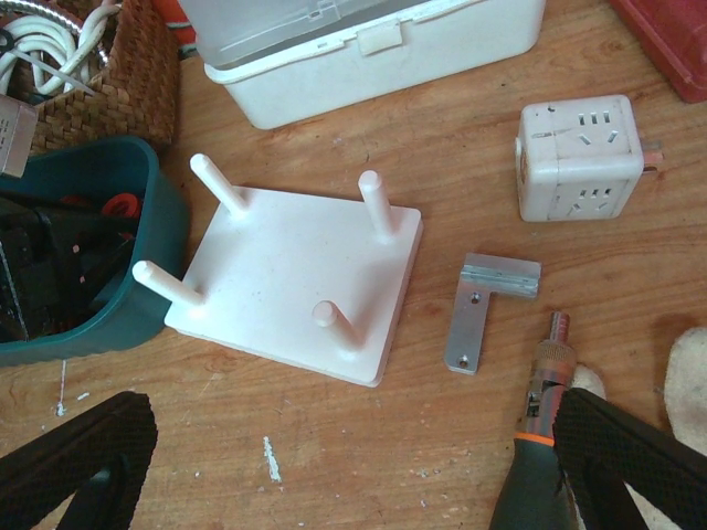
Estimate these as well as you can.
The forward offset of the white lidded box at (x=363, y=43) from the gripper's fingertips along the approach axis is twenty-seven centimetres.
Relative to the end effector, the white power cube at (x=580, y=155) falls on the right.
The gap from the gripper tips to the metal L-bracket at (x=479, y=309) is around eighteen centimetres.
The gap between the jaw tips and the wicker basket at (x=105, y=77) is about thirty-four centimetres.
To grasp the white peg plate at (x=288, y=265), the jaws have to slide left.
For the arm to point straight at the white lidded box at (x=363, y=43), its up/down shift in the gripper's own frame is seven centimetres up.
